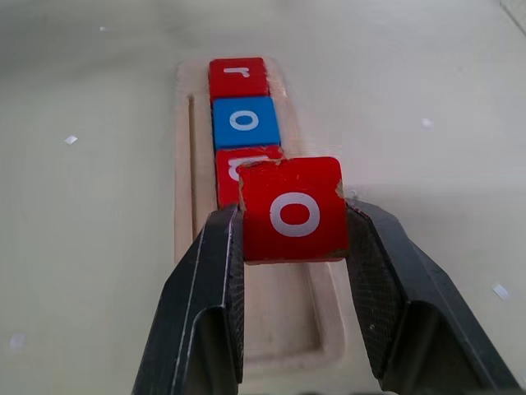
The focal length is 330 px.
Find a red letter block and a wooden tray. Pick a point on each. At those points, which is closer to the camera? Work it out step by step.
Red letter block: pixel (240, 77), depth ≈ 17.7 cm
Wooden tray: pixel (292, 317), depth ≈ 11.9 cm
Compare the depths: 11.9 < 17.7
Closer to the camera: wooden tray
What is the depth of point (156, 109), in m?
0.18
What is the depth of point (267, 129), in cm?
15.7
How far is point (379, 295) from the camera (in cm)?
6.8
